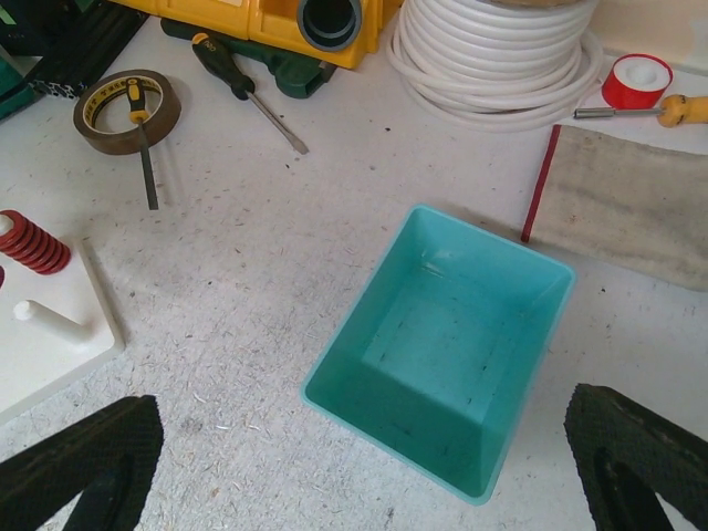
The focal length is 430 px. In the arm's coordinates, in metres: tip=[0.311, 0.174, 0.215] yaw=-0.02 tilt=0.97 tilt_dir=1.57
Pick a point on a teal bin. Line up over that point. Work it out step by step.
Teal bin: pixel (428, 365)
Spot straight below the gripper: (369, 470)
Error right in the image ≈ 0.043 m
Error up in the image ≈ 0.067 m
Image right, in the arm's axes = (cos(yaw), sin(yaw)) = (cos(-0.02), sin(-0.02)) = (1.000, -0.020)
Image up, in the arm's axes = (-sin(yaw), cos(yaw)) = (0.020, 1.000)
Move = error right × image right + error up × image up = 0.043 × (1.000, -0.020) + 0.067 × (0.020, 1.000) = (0.044, 0.066) m
New position = tip + move = (0.311, 0.174) + (0.044, 0.066) = (0.355, 0.240) m
Length of the move = √(0.044² + 0.066²) = 0.079 m
Lined up to begin with (within 0.02 m)? 0.079 ≥ 0.02, so no
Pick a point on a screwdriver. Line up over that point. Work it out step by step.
Screwdriver: pixel (215, 55)
Spot straight below the gripper: (369, 470)
Error right in the image ≈ -0.151 m
Error up in the image ≈ 0.375 m
Image right, in the arm's axes = (cos(yaw), sin(yaw)) = (cos(-0.02), sin(-0.02)) = (1.000, -0.020)
Image up, in the arm's axes = (-sin(yaw), cos(yaw)) = (0.020, 1.000)
Move = error right × image right + error up × image up = -0.151 × (1.000, -0.020) + 0.375 × (0.020, 1.000) = (-0.143, 0.378) m
New position = tip + move = (0.311, 0.174) + (-0.143, 0.378) = (0.168, 0.552) m
Length of the move = √((-0.143)² + 0.378²) = 0.404 m
Lined up to begin with (within 0.02 m)? 0.404 ≥ 0.02, so no
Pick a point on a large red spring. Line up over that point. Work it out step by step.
Large red spring: pixel (25, 242)
Spot straight below the gripper: (369, 470)
Error right in the image ≈ -0.243 m
Error up in the image ≈ 0.141 m
Image right, in the arm's axes = (cos(yaw), sin(yaw)) = (cos(-0.02), sin(-0.02)) = (1.000, -0.020)
Image up, in the arm's axes = (-sin(yaw), cos(yaw)) = (0.020, 1.000)
Move = error right × image right + error up × image up = -0.243 × (1.000, -0.020) + 0.141 × (0.020, 1.000) = (-0.240, 0.146) m
New position = tip + move = (0.311, 0.174) + (-0.240, 0.146) = (0.071, 0.320) m
Length of the move = √((-0.240)² + 0.146²) = 0.281 m
Lined up to begin with (within 0.02 m)? 0.281 ≥ 0.02, so no
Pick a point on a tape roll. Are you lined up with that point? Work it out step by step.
Tape roll: pixel (124, 143)
Spot straight below the gripper: (369, 470)
Error right in the image ≈ -0.226 m
Error up in the image ≈ 0.274 m
Image right, in the arm's axes = (cos(yaw), sin(yaw)) = (cos(-0.02), sin(-0.02)) = (1.000, -0.020)
Image up, in the arm's axes = (-sin(yaw), cos(yaw)) = (0.020, 1.000)
Move = error right × image right + error up × image up = -0.226 × (1.000, -0.020) + 0.274 × (0.020, 1.000) = (-0.221, 0.279) m
New position = tip + move = (0.311, 0.174) + (-0.221, 0.279) = (0.090, 0.453) m
Length of the move = √((-0.221)² + 0.279²) = 0.356 m
Lined up (within 0.02 m)? 0.356 ≥ 0.02, so no
